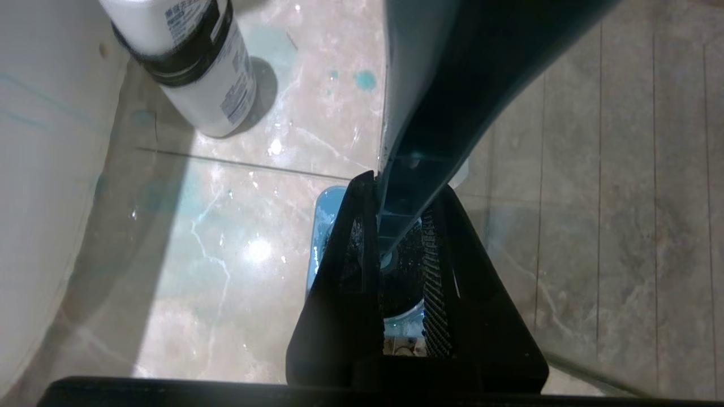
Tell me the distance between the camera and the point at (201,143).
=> ~401 mm.
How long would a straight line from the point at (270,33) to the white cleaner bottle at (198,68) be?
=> ~178 mm.
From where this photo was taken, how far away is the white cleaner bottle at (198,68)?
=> ~278 mm.
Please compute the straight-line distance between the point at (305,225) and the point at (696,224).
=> ~504 mm.
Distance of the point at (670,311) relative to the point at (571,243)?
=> ~152 mm.
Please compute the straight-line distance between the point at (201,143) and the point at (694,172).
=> ~628 mm.
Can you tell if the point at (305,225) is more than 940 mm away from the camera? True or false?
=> False.
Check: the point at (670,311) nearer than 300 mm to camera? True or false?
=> False.
